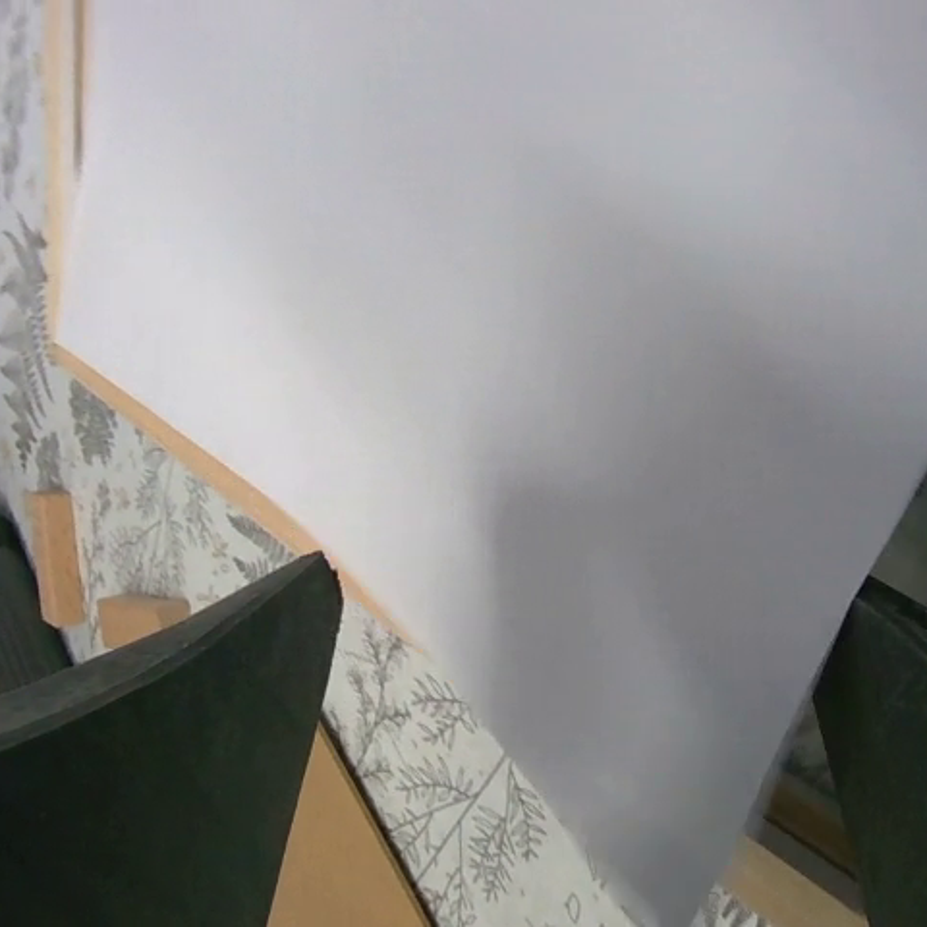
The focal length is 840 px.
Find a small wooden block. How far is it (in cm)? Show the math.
Location: (47, 503)
Edge pixels: (47, 490), (65, 626)
Size in pixels = √((65 - 47)² + (626 - 490)²) = 137 px
True size ≈ 7.7 cm
Distance from the camera = focal length × true size / size in pixels = 840 × 7.7 / 137 = 47.2 cm
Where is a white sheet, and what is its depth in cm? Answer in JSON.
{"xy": [553, 271], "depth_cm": 19.6}
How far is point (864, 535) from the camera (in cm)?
15.4
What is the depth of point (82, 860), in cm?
7.3
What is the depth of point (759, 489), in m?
0.17
